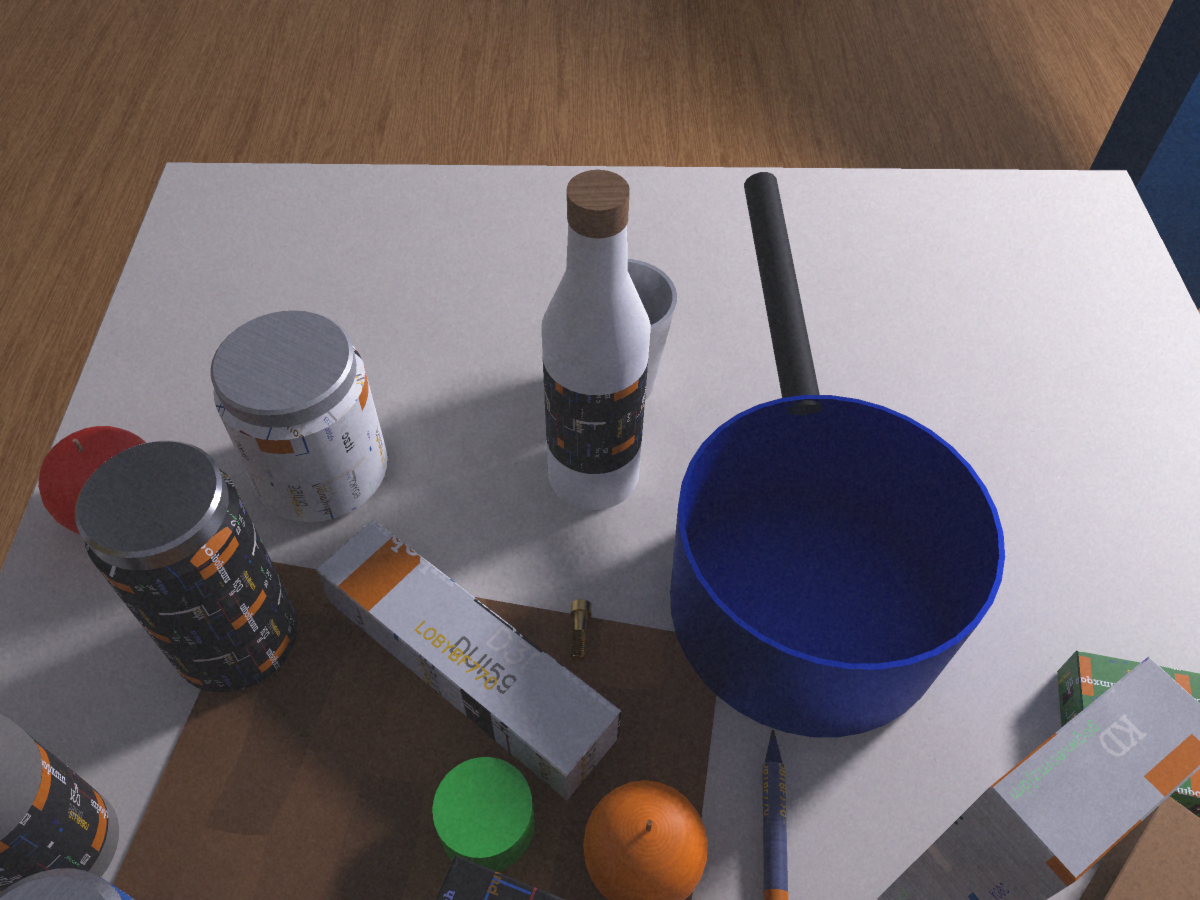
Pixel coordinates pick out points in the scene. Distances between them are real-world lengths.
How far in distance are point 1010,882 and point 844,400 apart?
0.893 ft

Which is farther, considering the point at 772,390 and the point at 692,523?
the point at 772,390

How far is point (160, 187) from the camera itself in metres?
0.82

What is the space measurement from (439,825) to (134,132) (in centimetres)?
201.2

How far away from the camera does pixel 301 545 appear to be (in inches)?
24.42

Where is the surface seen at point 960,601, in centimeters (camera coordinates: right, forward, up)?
(20.3, 56.1, -8.5)

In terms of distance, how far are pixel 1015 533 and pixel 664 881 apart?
1.072ft

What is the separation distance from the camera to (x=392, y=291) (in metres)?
0.76

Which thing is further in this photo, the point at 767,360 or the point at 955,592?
the point at 767,360

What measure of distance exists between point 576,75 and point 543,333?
1.86 m

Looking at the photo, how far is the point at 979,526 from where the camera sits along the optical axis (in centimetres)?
54.2

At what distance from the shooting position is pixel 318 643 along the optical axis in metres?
0.58

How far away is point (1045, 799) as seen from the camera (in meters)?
0.36

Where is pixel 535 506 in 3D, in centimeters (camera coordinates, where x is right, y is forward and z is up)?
(-4.1, 64.0, -3.6)

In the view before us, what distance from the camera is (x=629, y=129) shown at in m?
2.11

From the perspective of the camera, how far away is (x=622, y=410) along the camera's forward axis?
1.852ft

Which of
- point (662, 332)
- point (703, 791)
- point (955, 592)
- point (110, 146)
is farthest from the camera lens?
point (110, 146)
